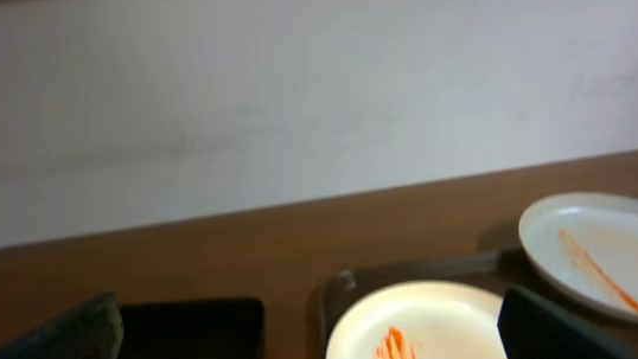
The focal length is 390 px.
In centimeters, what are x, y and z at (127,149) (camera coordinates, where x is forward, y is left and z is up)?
(59.6, 30.0, 4.6)

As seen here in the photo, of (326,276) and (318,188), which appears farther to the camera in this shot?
(318,188)

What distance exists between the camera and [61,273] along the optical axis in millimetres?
532

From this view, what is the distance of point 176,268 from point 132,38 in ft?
1.072

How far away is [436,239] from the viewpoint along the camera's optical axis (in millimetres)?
496

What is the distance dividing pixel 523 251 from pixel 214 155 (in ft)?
1.494

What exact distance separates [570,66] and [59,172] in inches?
32.89

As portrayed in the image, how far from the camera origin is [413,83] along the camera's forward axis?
603mm

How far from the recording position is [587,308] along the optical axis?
361 millimetres

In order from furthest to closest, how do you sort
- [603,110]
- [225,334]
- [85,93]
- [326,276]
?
[603,110]
[85,93]
[326,276]
[225,334]

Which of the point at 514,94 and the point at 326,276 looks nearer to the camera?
the point at 326,276

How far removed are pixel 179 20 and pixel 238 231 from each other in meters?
0.314

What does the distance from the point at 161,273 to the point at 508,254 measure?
43.2cm

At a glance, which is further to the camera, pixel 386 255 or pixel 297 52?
pixel 297 52

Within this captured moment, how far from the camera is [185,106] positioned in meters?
0.580

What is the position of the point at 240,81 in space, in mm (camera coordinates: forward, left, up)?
(574, 118, 148)

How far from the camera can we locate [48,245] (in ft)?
2.013

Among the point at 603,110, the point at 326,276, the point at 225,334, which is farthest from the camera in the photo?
the point at 603,110

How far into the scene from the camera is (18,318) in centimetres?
45.3

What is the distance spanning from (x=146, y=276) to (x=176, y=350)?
15.7cm

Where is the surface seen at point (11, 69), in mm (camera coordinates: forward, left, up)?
(532, 437, 156)

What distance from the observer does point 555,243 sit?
0.435 m

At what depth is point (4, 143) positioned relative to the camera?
571mm
